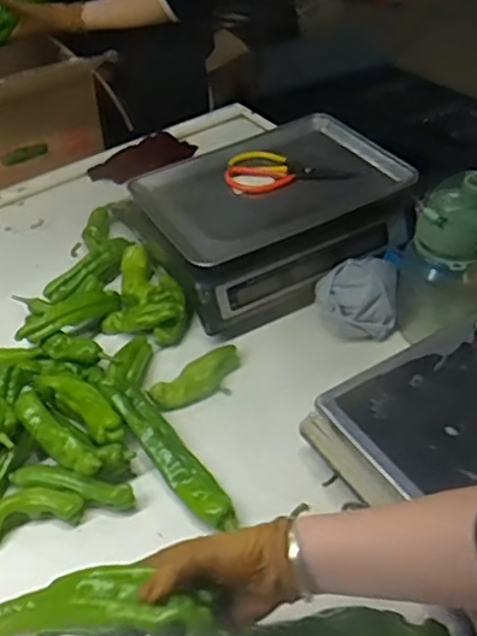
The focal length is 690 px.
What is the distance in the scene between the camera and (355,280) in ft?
2.753

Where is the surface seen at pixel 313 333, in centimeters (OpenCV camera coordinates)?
(9.4, 1.9, 86.8)

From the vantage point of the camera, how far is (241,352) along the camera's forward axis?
2.815 feet

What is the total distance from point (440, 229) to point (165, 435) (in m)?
0.366

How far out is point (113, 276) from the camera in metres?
0.987

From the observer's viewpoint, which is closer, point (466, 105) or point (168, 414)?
point (168, 414)

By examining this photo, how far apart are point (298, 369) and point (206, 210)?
0.241 metres

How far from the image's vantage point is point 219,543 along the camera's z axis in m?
0.499

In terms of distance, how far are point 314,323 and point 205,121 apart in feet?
1.885

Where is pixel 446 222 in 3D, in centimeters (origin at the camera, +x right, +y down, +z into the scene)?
(21.8, -10.1, 73.6)

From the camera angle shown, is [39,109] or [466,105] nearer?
[39,109]

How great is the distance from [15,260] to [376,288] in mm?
555

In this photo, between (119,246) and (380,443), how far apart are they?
20.01 inches

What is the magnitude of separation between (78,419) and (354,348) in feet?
1.122

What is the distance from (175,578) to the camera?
0.482 meters

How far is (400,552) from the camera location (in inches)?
18.79

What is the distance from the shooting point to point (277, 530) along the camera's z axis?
50.5 cm

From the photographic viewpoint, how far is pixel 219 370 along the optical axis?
823 millimetres

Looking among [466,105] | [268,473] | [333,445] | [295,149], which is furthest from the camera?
[466,105]

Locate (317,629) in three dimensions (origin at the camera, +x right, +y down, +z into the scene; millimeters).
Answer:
(65, 259, 581)

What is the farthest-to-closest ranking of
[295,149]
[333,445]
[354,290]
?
1. [295,149]
2. [354,290]
3. [333,445]

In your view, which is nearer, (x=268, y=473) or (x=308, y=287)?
(x=268, y=473)

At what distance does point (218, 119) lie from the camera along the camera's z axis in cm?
128.9
